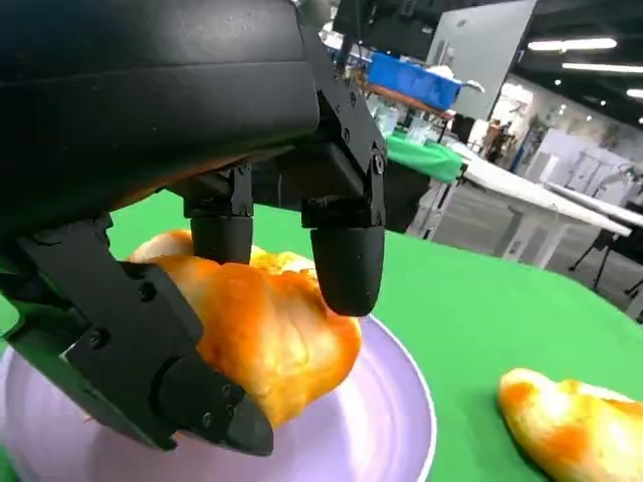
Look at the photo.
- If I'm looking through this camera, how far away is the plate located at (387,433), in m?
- ~0.199 metres
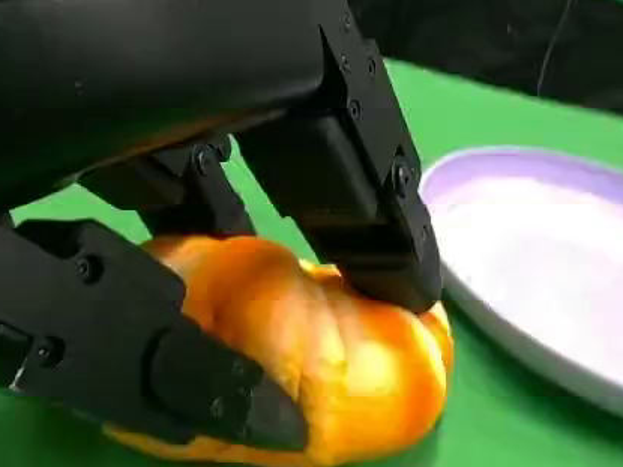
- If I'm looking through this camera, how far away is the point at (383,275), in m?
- ~0.141 metres
